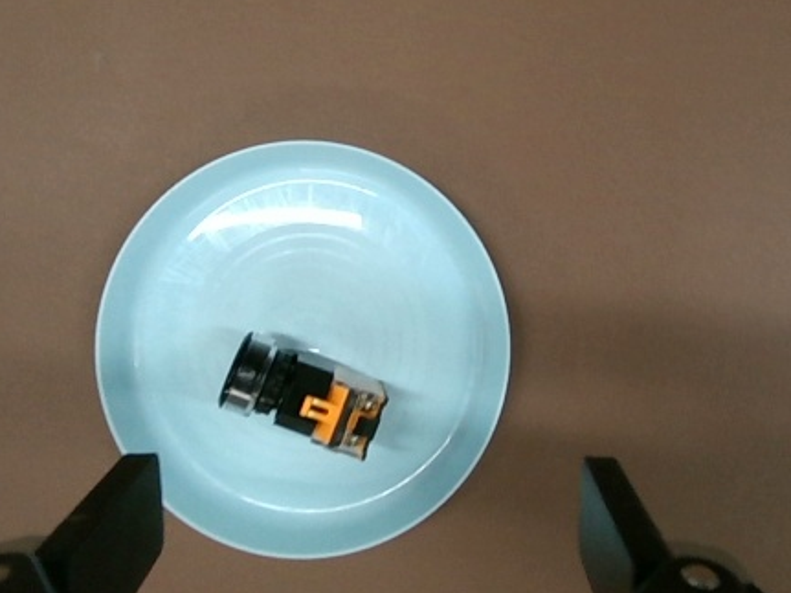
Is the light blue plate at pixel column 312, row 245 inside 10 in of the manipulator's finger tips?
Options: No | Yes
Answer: Yes
